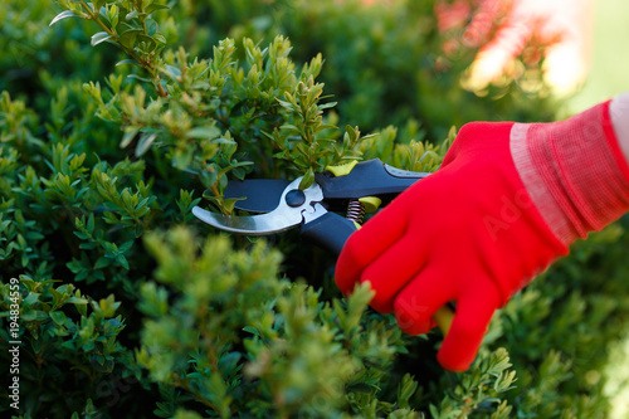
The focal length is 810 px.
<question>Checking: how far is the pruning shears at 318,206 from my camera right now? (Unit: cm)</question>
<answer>around 45.8cm</answer>
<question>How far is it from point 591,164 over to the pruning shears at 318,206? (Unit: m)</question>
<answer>around 0.149m</answer>
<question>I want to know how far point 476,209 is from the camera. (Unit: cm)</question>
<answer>around 41.5cm</answer>
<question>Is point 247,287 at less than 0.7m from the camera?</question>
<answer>yep</answer>
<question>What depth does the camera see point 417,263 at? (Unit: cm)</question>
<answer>around 41.8cm</answer>
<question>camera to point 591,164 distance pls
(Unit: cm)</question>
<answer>around 41.9cm</answer>
